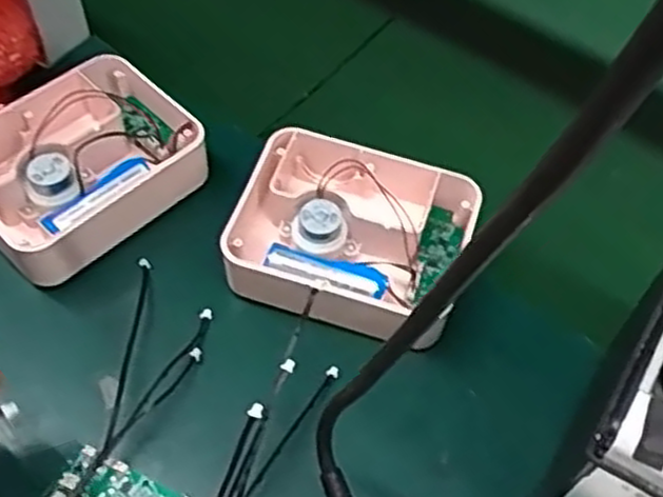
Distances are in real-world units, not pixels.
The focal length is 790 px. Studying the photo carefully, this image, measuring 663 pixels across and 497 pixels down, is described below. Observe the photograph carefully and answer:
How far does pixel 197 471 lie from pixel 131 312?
98mm

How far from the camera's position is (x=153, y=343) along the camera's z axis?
0.430 m

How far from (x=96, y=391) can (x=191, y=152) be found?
144mm

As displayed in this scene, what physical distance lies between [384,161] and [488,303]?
103 mm

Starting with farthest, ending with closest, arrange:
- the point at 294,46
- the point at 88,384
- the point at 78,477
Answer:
the point at 294,46, the point at 88,384, the point at 78,477

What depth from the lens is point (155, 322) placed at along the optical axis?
1.450ft

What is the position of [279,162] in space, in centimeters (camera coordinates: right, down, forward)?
(-3.0, -5.0, 46.0)

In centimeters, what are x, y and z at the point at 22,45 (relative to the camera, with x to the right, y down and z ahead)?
(-18.8, -12.4, 48.9)

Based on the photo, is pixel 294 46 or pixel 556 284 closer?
pixel 556 284

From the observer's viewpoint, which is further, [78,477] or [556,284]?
[556,284]

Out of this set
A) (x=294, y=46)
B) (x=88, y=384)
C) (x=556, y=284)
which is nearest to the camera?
(x=88, y=384)

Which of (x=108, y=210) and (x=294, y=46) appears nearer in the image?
(x=108, y=210)

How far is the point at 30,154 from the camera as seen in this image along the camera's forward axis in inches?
17.96

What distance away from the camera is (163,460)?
16.02 inches

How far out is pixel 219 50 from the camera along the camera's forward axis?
2.772 ft

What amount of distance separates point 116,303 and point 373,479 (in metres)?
0.180

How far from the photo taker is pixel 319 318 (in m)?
0.424

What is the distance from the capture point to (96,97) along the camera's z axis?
47.2 centimetres

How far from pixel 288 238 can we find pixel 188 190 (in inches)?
2.87

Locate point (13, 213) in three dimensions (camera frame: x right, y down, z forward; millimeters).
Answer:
(-183, -20, 461)

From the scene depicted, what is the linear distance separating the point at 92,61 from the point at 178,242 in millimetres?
124

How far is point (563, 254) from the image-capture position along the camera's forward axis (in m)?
0.486

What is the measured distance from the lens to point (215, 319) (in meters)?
0.445
